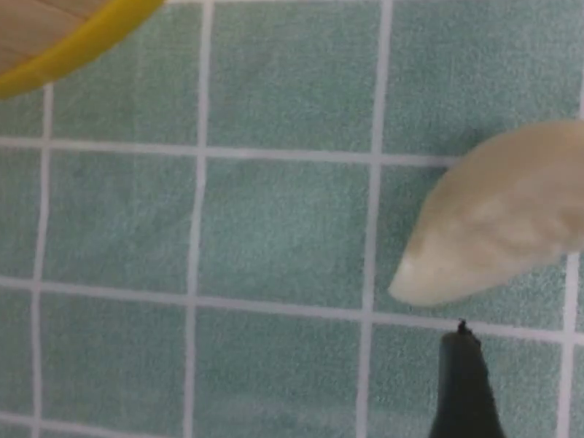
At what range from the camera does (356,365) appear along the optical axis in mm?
175

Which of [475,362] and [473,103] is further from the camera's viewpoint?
[473,103]

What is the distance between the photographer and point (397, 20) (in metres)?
0.171

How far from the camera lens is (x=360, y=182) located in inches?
6.86

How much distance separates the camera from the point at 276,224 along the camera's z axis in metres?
0.182

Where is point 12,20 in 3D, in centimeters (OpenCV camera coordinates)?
(-6.6, -4.7, 16.2)

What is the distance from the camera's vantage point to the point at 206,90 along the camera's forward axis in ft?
0.620

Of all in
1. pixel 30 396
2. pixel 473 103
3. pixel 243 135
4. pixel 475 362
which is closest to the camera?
pixel 475 362

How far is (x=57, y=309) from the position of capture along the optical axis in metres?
0.205

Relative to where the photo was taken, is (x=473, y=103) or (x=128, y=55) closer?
(x=473, y=103)

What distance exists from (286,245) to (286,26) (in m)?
0.060

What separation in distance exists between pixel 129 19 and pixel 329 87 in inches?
2.22

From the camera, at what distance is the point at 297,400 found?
18.0 centimetres

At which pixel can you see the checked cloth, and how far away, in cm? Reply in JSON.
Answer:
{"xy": [277, 224], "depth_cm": 18.2}

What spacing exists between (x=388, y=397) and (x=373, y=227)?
0.045m

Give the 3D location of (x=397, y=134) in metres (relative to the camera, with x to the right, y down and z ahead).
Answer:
(0.028, -0.022, 0.171)

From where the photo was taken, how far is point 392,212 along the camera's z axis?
0.171 meters

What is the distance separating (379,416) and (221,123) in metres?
0.091
